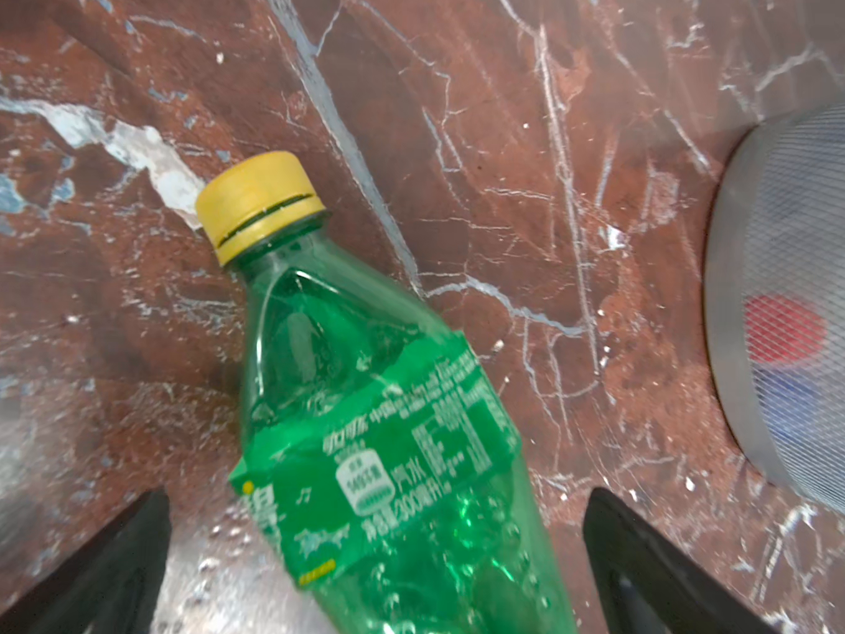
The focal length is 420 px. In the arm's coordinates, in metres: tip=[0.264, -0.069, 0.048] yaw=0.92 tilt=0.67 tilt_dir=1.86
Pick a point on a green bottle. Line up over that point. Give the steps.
Green bottle: pixel (383, 486)
Spot straight below the gripper: (361, 508)
Error right in the picture ≈ 0.005 m
Error up in the picture ≈ 0.004 m
Picture right, in the arm's axes = (cos(yaw), sin(yaw)) = (cos(0.92), sin(0.92)) = (0.606, 0.796)
Picture up, in the arm's axes = (-sin(yaw), cos(yaw)) = (-0.796, 0.606)
Move = error right · picture right + error up · picture up = 0.005 · (0.606, 0.796) + 0.004 · (-0.796, 0.606) = (0.000, 0.006) m
New position = tip + move = (0.264, -0.069) + (0.000, 0.006) = (0.264, -0.063) m
Distance to move = √(0.000² + 0.006²) = 0.006 m
Lined up before the move (within 0.02 m)? 0.006 < 0.02, so yes
